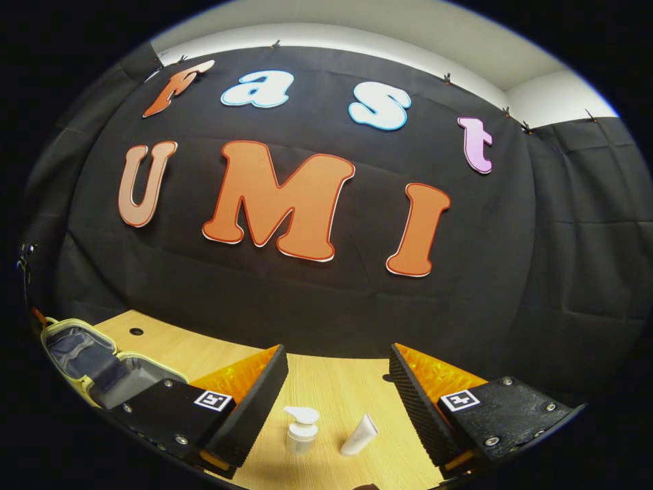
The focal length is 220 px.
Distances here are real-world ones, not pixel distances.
The vector from the point at column 175, row 313 to the point at column 222, row 159 has a length of 543 mm.
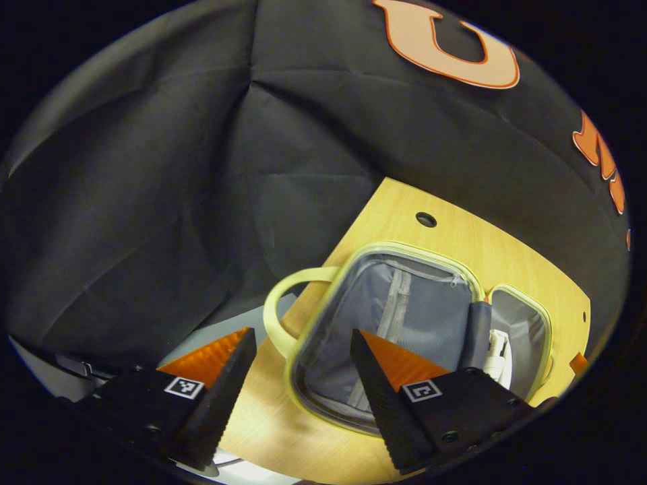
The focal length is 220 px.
The vector from the point at column 263, row 360 to the light wooden bench at column 468, row 236 has a length of 545 mm.
